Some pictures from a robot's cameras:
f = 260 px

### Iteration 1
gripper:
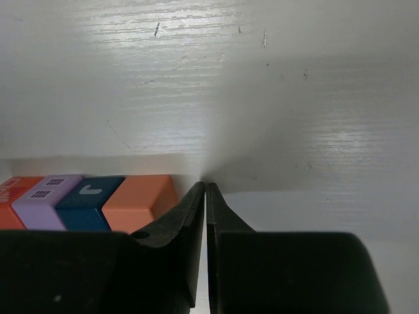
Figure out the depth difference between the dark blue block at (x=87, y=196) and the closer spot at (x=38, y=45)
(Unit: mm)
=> I'd say 20 mm.
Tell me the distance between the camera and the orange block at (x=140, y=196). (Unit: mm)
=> The camera is 138 mm from the orange block at (x=140, y=196).

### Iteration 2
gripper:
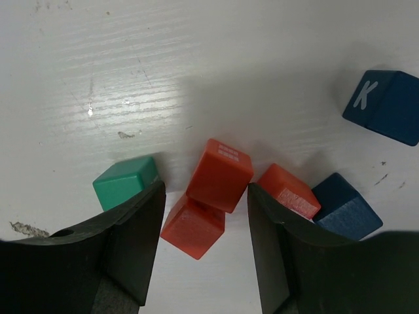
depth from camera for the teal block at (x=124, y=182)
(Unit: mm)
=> Around 145 mm.
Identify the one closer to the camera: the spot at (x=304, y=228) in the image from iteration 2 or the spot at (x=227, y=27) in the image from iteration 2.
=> The spot at (x=304, y=228) in the image from iteration 2, by the look of it.
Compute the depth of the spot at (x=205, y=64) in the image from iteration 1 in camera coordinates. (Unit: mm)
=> The camera is 115 mm from the spot at (x=205, y=64) in the image from iteration 1.
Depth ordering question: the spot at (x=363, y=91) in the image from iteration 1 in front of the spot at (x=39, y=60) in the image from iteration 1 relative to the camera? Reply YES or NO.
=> YES
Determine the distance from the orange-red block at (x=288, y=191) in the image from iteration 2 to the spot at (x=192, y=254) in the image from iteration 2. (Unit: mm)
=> It's about 71 mm.
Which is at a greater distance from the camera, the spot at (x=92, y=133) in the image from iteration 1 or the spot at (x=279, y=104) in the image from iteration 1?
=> Farther: the spot at (x=92, y=133) in the image from iteration 1
